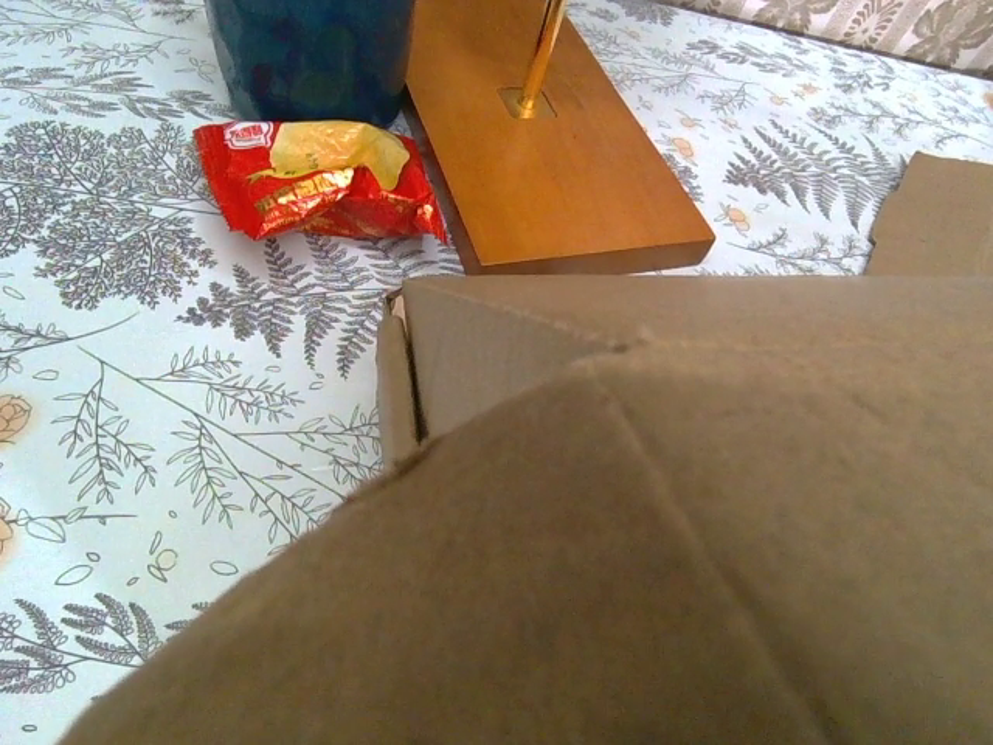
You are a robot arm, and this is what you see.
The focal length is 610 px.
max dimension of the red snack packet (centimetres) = 8.6
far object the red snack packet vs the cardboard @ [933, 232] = cardboard
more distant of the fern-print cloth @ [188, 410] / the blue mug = blue mug
